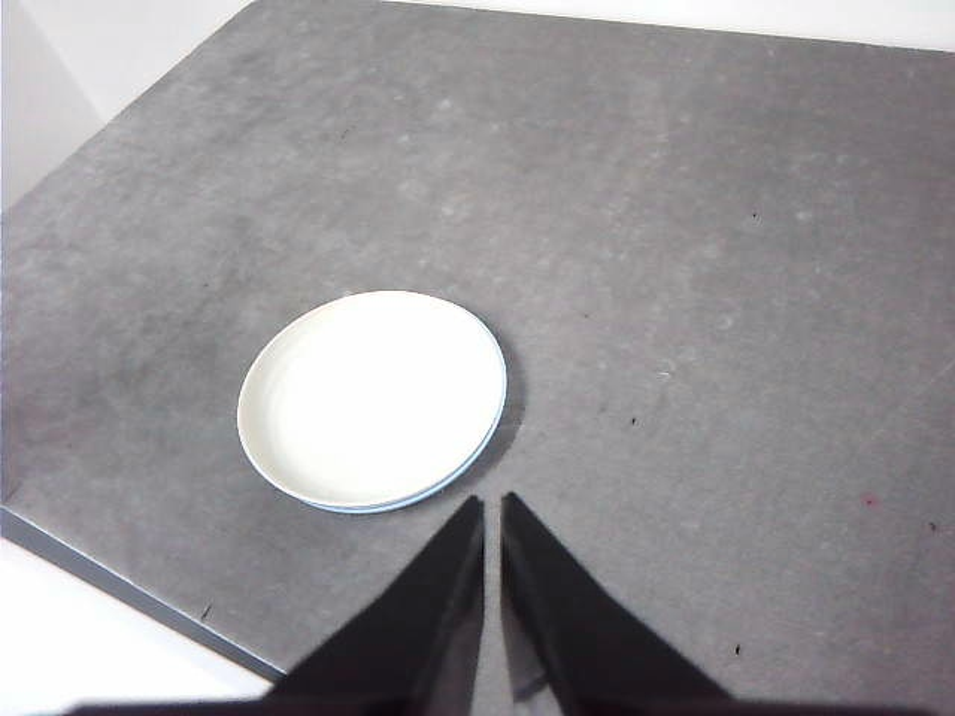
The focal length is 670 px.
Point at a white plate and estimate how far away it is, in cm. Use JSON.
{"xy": [373, 402], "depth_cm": 53.4}
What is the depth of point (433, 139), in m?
0.74
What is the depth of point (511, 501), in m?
0.13
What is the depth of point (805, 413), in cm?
48.2
